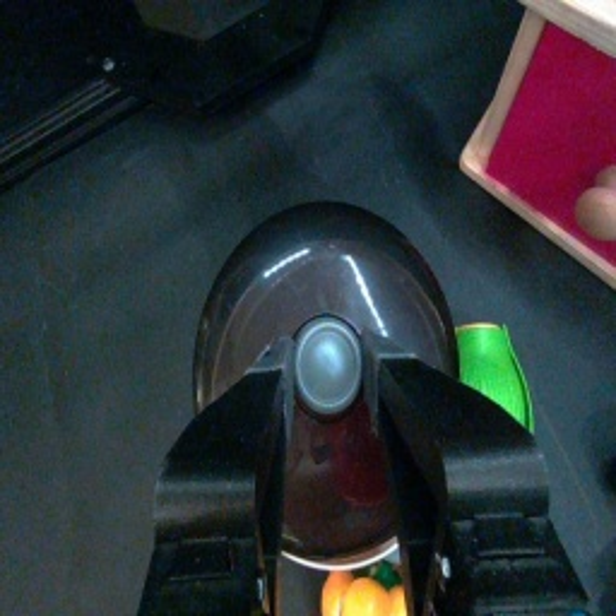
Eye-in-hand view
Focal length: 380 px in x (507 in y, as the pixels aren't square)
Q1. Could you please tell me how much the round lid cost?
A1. I'm sorry, but the photo can't show how much the lid cost.

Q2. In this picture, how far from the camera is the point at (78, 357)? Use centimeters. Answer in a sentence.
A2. The depth is 26 centimetres.

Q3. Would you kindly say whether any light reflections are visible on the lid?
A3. Yes, there are bright streaks of reflected light on the lid's shiny surface.

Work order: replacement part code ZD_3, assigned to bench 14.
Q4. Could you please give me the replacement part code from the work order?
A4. The replacement part code is ZD_3.

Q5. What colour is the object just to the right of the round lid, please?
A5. It is bright green.

